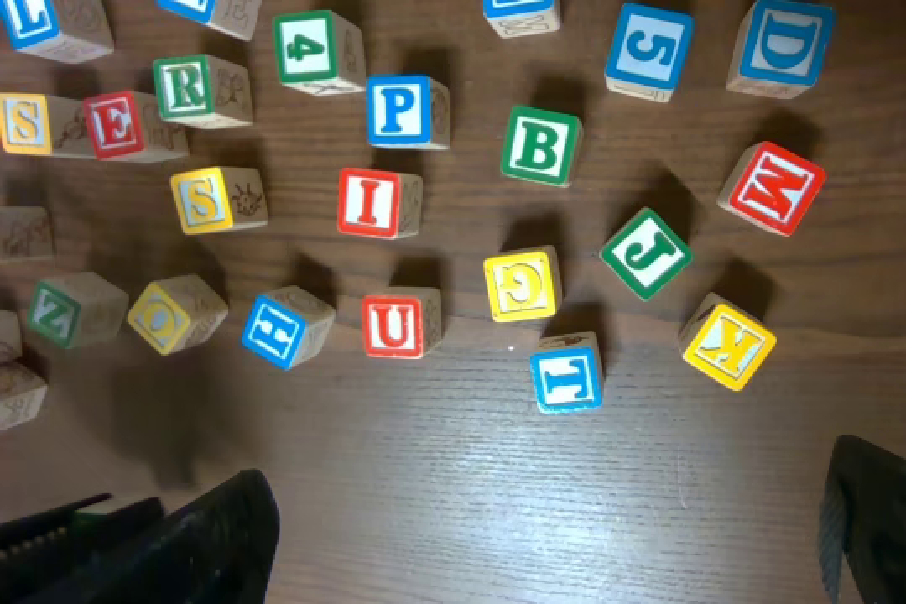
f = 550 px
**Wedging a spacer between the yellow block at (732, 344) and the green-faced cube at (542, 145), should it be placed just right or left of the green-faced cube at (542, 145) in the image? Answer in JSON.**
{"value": "right"}

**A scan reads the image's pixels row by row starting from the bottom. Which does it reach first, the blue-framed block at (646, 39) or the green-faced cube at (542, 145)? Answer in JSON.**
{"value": "the green-faced cube"}

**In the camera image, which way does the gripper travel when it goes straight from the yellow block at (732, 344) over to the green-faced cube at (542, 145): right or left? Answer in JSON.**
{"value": "left"}

